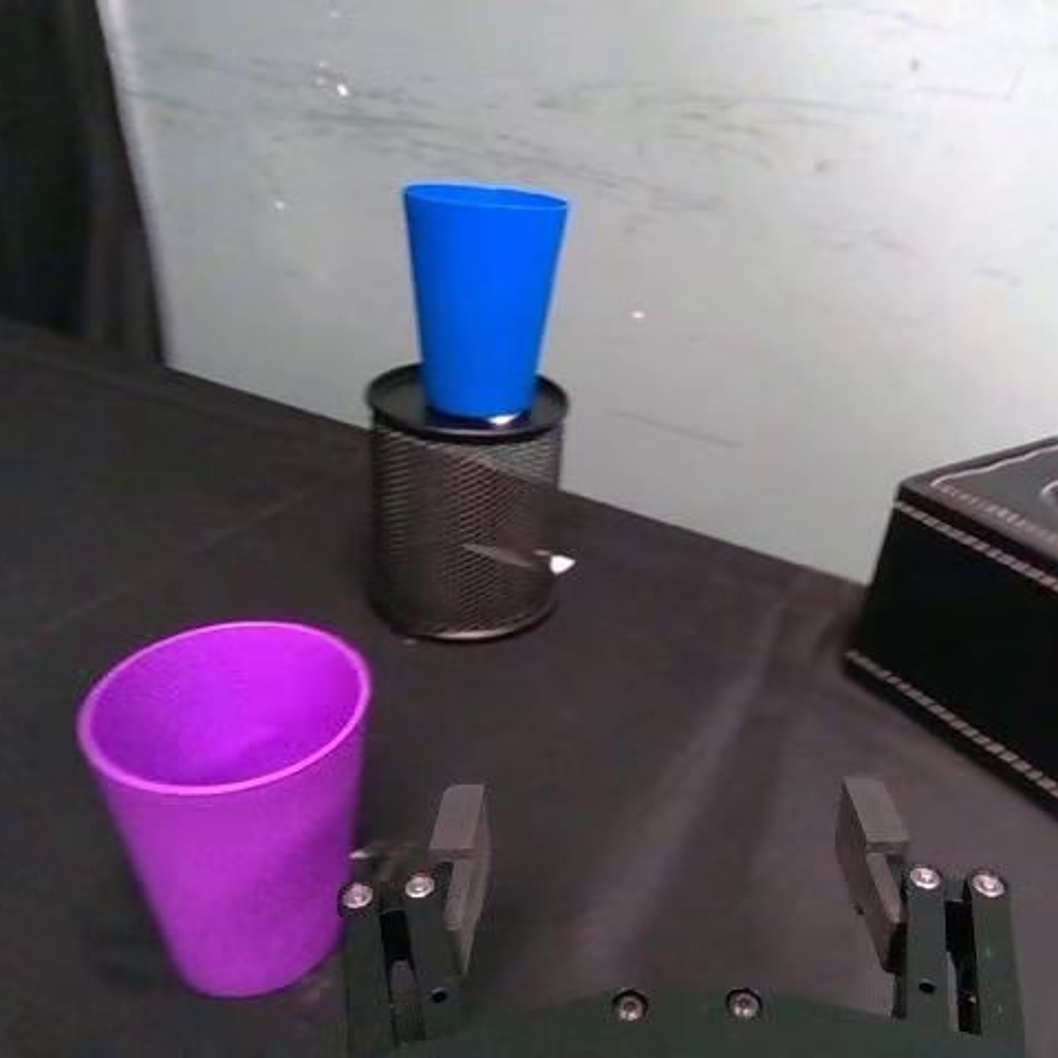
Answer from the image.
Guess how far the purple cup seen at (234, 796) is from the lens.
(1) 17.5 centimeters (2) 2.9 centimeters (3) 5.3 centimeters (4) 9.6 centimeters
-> 1
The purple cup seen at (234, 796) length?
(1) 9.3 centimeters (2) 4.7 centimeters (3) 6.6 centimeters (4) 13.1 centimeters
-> 1
